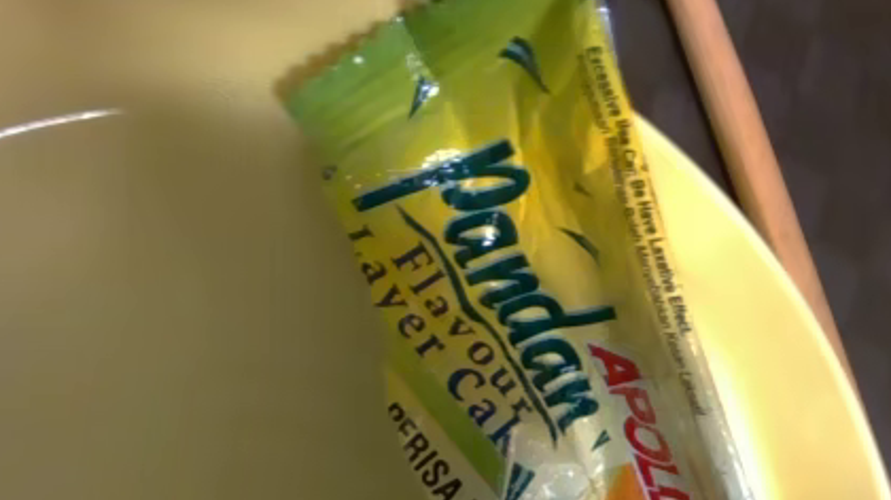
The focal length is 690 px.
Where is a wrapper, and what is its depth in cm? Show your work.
Location: (465, 117)
Edge pixels: (399, 440), (696, 338)
Span in the image = √((696 - 399)² + (440 - 338)²) = 314 px
True span ≈ 4.3 cm
Depth = focal length × true span / span in the image = 690 × 4.3 / 314 = 9.4 cm
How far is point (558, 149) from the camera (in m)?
0.092
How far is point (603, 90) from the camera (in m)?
0.090
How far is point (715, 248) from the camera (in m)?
0.098
